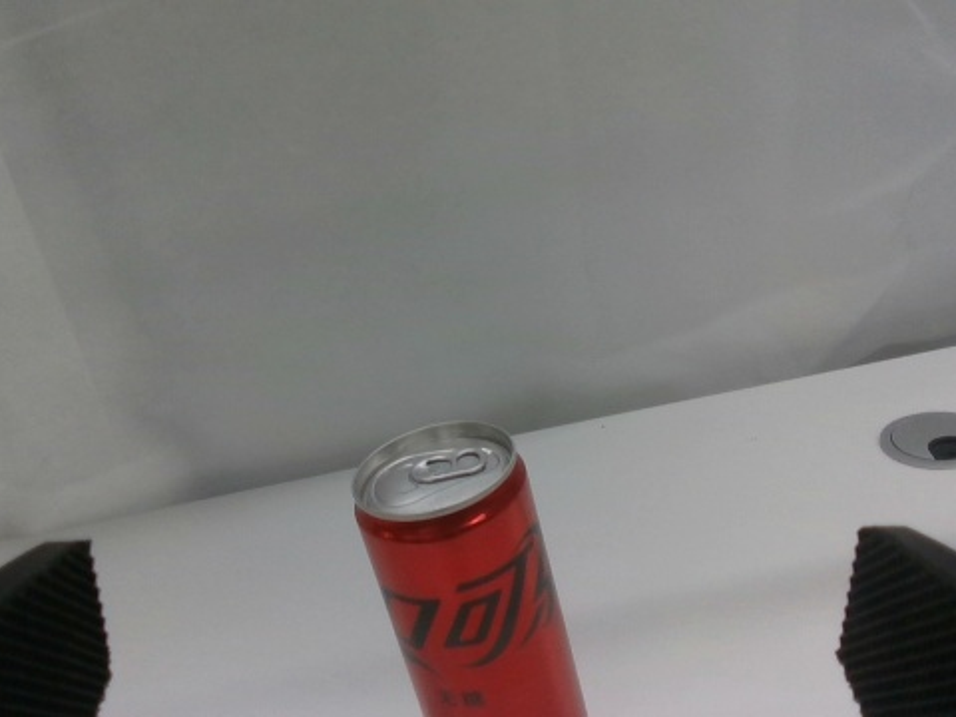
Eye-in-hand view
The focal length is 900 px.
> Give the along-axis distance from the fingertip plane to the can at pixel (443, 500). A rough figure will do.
around 0.13 meters
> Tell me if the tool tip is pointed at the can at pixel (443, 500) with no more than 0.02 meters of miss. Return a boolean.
false
